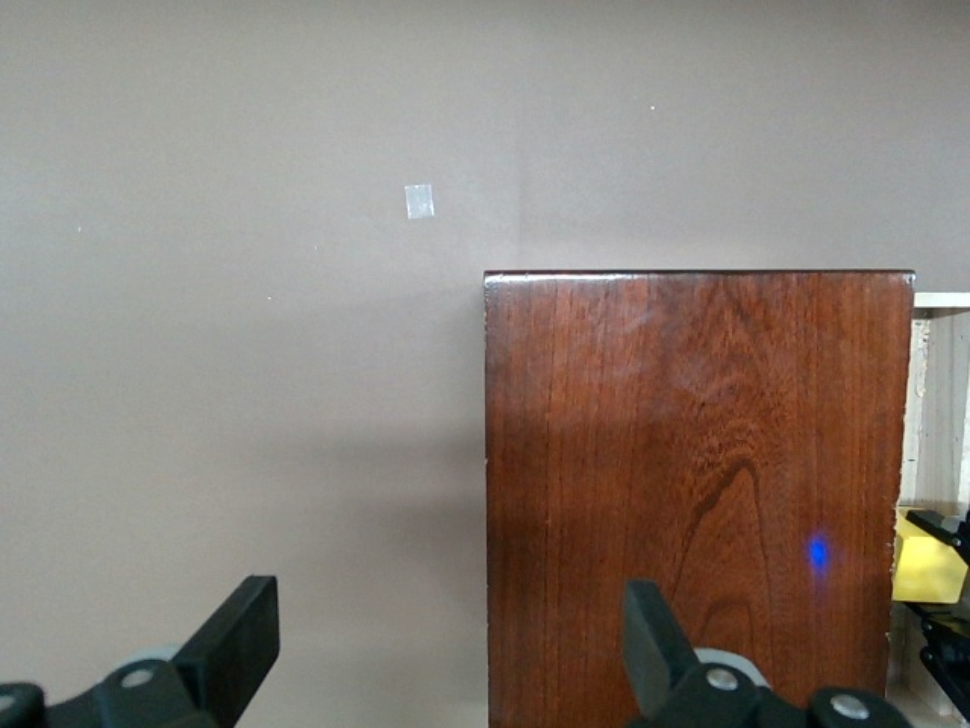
To line the gripper up with the yellow block at pixel x=931, y=572, it needs to move 13 in to the right.
Along the gripper's pointing direction, the yellow block at pixel x=931, y=572 lies ahead of the fingertips by 9 in.
